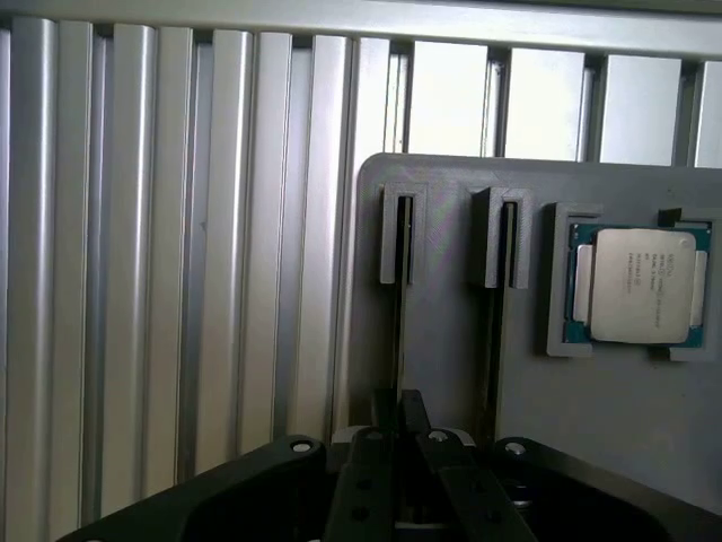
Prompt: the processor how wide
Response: 5.1 centimetres

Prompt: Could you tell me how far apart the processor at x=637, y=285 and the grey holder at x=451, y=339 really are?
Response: 7.1 centimetres

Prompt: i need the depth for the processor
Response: 16.2 centimetres

